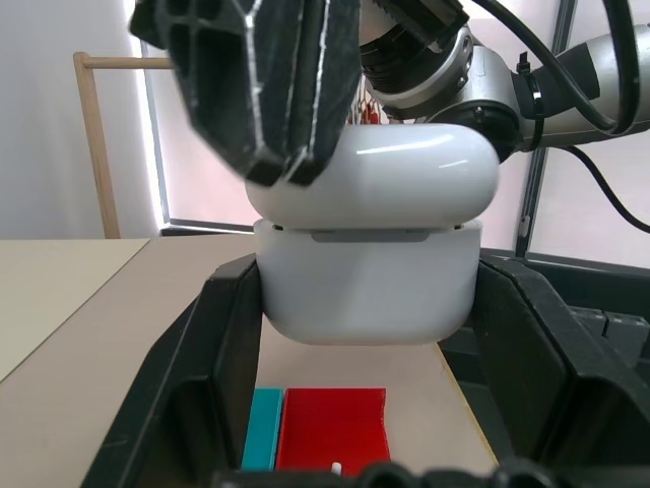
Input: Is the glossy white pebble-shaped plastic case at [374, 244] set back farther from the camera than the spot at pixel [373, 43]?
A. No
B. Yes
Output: A
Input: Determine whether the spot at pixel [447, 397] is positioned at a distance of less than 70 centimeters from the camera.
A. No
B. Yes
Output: B
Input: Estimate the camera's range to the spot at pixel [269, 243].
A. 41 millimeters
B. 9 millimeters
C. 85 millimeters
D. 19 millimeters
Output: C
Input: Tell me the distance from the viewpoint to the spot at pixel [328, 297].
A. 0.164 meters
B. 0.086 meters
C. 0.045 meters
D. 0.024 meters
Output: B
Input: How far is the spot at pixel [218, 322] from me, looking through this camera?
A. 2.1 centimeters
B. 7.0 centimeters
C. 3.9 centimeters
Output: B
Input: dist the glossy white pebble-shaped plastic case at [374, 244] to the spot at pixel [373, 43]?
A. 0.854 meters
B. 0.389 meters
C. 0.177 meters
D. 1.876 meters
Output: C
